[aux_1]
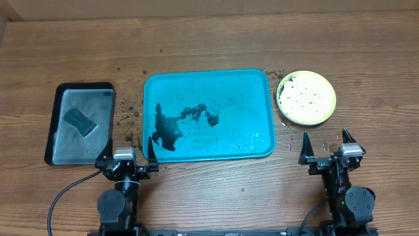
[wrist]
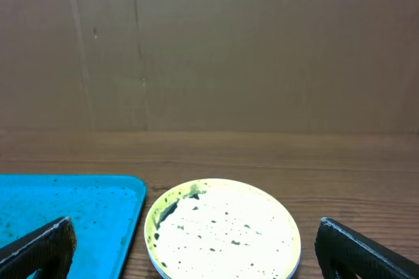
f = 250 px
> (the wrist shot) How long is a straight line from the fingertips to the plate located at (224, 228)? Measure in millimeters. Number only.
245
